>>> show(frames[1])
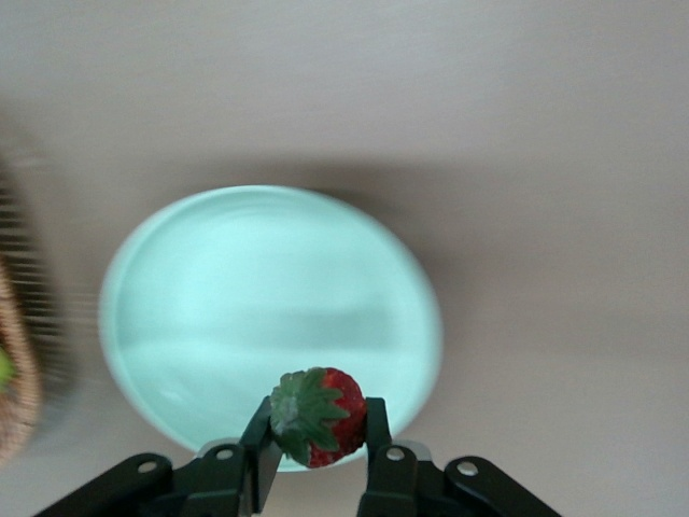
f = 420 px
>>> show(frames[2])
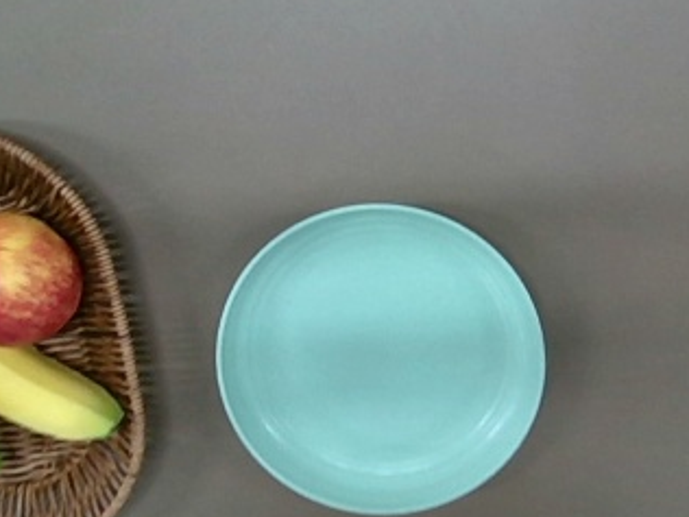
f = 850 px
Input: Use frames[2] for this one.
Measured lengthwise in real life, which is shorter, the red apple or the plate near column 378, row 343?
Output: red apple
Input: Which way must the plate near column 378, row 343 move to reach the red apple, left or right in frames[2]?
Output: left
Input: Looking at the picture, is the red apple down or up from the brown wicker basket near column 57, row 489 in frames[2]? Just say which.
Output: up
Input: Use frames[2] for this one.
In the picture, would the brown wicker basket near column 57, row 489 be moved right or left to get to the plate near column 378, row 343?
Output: right
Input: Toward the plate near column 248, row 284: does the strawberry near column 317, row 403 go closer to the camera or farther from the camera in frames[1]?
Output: farther
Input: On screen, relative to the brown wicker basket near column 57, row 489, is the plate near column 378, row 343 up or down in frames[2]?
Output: up
